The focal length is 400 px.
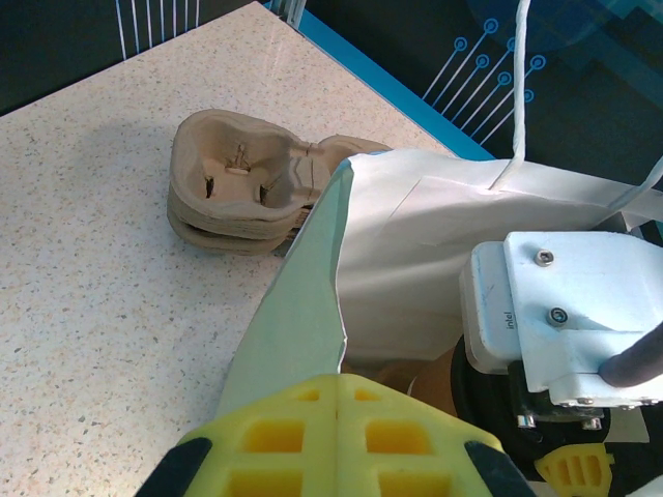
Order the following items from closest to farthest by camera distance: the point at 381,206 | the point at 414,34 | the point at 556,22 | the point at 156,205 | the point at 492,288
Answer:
the point at 492,288, the point at 381,206, the point at 156,205, the point at 556,22, the point at 414,34

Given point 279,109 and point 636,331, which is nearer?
point 636,331

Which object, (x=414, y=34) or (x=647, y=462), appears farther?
(x=414, y=34)

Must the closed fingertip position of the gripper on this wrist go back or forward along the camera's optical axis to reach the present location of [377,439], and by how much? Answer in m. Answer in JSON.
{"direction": "back", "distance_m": 0.022}

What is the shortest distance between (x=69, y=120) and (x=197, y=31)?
0.677ft

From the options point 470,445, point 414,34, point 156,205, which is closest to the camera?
point 470,445

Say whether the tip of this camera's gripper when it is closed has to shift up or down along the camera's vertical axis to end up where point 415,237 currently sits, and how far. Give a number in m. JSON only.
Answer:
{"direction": "up", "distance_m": 0.039}

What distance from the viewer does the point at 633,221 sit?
162mm

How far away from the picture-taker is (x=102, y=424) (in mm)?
287

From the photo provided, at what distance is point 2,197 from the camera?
335mm

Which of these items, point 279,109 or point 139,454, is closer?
point 139,454

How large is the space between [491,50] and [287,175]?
0.357m

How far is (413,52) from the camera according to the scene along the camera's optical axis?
56.9cm

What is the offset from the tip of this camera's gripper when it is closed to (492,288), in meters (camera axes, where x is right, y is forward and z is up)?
(0.051, 0.037, 0.021)

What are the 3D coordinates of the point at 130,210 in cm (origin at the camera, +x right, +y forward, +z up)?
(-18.4, 36.7, 3.4)

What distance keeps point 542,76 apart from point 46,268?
0.571m

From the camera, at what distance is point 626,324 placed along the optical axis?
0.377 ft

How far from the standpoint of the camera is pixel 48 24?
1.151ft

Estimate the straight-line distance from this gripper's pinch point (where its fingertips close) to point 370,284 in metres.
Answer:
0.121

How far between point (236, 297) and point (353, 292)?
6.88 inches

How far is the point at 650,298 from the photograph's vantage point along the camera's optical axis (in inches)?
4.70

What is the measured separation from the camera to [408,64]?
0.585 metres

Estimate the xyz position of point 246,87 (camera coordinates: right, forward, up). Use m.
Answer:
(-0.103, 0.486, 0.194)

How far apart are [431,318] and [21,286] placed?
0.309 metres

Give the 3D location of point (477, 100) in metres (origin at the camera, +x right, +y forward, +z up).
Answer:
(0.205, 0.563, 0.207)

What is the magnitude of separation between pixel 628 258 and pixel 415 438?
0.344 ft

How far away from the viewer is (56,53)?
0.374 m
